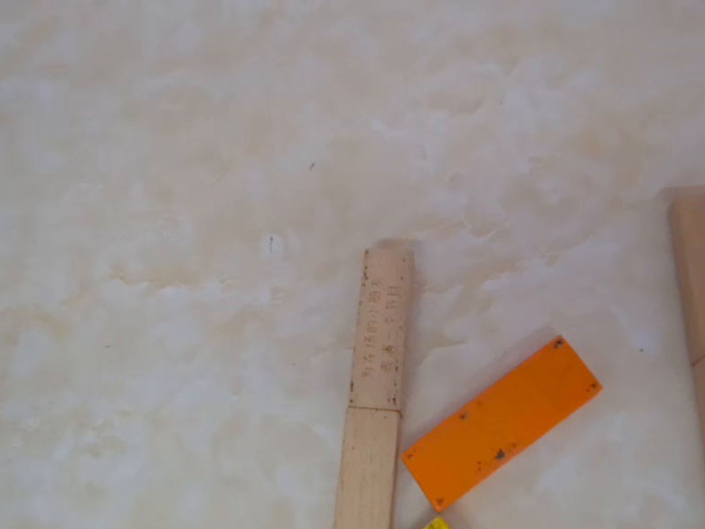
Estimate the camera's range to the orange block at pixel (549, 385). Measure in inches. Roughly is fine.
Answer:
11 in
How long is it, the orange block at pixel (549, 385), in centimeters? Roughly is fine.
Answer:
9 cm
